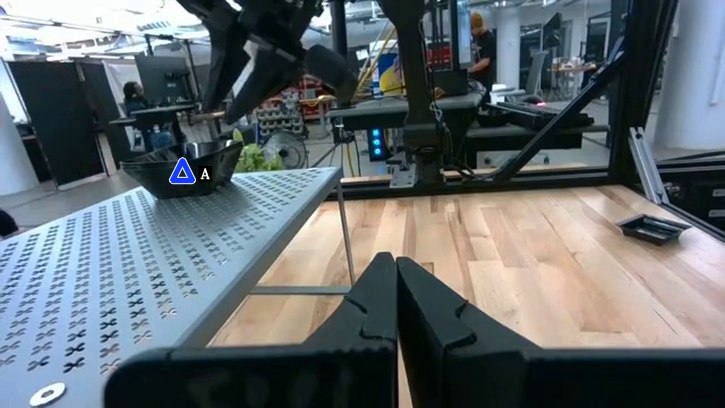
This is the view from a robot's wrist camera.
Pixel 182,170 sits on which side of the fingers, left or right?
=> left
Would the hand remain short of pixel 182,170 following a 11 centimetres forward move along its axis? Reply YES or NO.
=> YES
